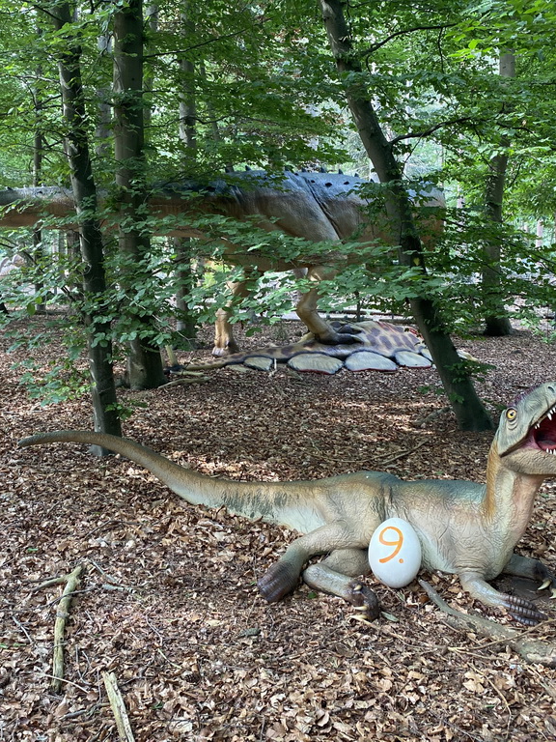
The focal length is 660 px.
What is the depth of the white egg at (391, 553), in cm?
319.3
